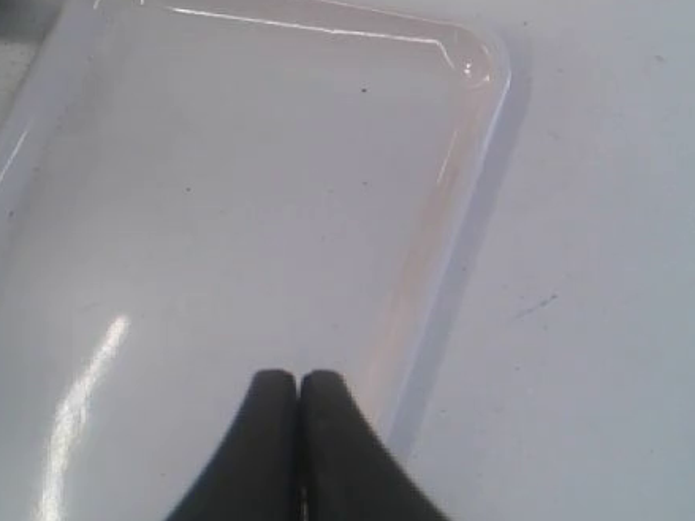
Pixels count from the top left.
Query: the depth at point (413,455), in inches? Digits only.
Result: 10.3
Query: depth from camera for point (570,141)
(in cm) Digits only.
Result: 30.4
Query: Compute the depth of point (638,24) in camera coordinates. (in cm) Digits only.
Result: 32.3
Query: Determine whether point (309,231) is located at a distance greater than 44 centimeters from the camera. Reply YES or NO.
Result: NO.
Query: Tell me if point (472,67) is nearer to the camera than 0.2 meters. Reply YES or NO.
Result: NO.
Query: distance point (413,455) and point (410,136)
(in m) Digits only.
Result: 0.124
